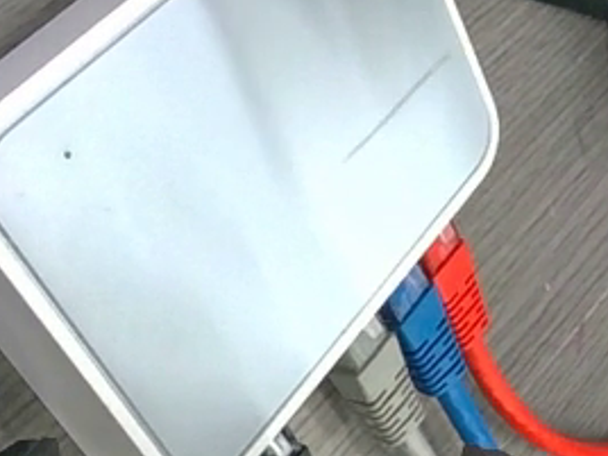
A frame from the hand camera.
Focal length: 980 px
> depth check: the surface at (393, 257) beyond the surface at (581, 450)? Answer in JSON.
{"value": false}
> Between the surface at (436, 55) and the surface at (141, 221), what's the distance, in m? Answer in JSON.
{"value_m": 0.073}
> Camera distance of the surface at (518, 423), in m? Answer in JSON.
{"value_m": 0.237}
> Give me the depth of the surface at (393, 402). (Unit: m) Answer in JSON.
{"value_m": 0.193}
> Distance between the surface at (518, 423) and the surface at (393, 402) please
(Unit: m) Answer in JSON.
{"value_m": 0.057}
> How far is the surface at (436, 55) from me, looking through this camera, in m? Answer in JSON.
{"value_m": 0.187}
